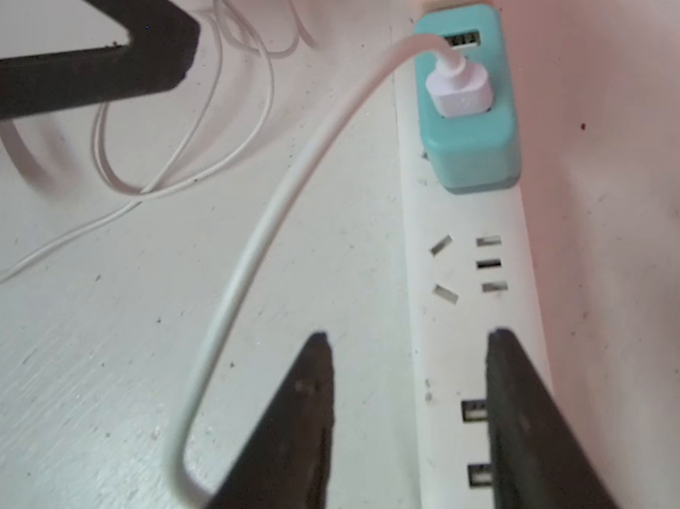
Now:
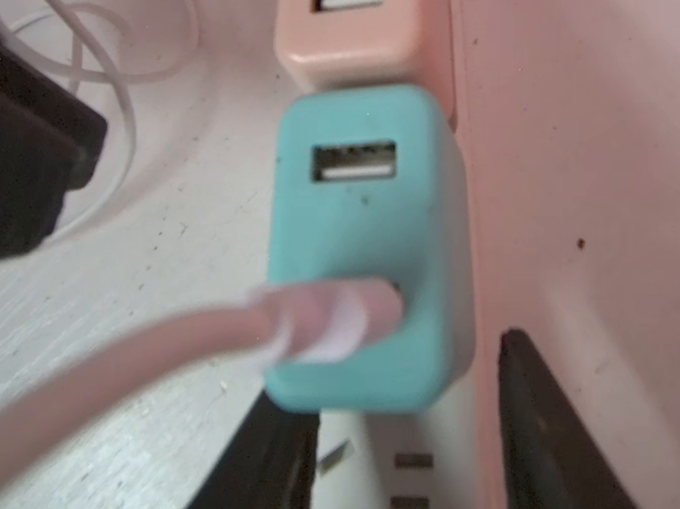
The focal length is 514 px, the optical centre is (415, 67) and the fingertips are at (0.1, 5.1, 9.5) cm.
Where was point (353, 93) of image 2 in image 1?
[452, 9]
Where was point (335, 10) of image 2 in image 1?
out of view
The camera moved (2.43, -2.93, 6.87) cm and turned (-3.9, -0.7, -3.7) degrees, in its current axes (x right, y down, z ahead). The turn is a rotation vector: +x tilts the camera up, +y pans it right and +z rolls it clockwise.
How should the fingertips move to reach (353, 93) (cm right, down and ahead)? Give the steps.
In image 1: (452, 9)
Lens distortion: small
With the camera's turn undone = (452, 9) rotated by (3.9, 0.7, 3.7) degrees = (464, -24)
Disparity in y = -24 − 93 = -117 px
Pixels from centre = -24 − 67 = -91 px
Depth = (focal length × move down − pixels from centre × move ahead) ÷ disparity = (514 × (-2.93) − (-91) × 6.87) ÷ (-117) = (-1506.02 − (-625.17)) ÷ (-117) = -880.85 ÷ (-117) = 7.5 cm
Right of the camera = (x − centre x) × depth ÷ focal length = (353 − 415) × 7.5 ÷ 514 = -0.9 cm
Down from the camera = (y − centre y) × depth ÷ focal length = (93 − 67) × 7.5 ÷ 514 = 0.4 cm
From the fingertips = (right, down, depth) − fingertips = (-0.9, 0.4, 7.5) − (0.1, 5.1, 9.5) = (-1.0, -4.7, -2.0) cm
Between the fingers? no
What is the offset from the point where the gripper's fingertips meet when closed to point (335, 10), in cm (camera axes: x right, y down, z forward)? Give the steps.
In image 1: out of view, so can't triangulate
Depth ≈ 9.1 cm
Right of the camera = (x − centre x) × depth ÷ focal length = (335 − 415) × 9.1 ÷ 514 = -1.4 cm
Down from the camera = (y − centre y) × depth ÷ focal length = (10 − 67) × 9.1 ÷ 514 = -1.0 cm
From the fingertips = (right, down, depth) − fingertips = (-1.4, -1.0, 9.1) − (0.1, 5.1, 9.5) = (-1.5, -6.1, -0.4) cm
Between the fingers? no
